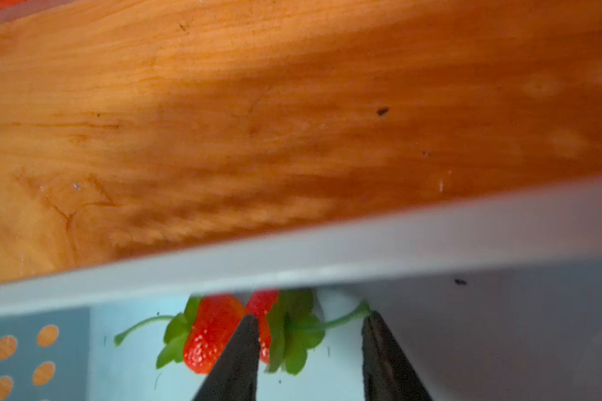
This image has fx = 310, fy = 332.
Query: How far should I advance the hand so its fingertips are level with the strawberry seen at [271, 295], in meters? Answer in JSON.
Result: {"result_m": 0.019}
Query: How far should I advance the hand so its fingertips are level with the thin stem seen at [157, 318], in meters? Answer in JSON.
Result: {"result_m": 0.039}
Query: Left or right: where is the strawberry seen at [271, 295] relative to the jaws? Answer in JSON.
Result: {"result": "left"}
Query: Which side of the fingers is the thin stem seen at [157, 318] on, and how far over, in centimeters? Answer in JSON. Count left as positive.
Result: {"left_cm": 7.7}
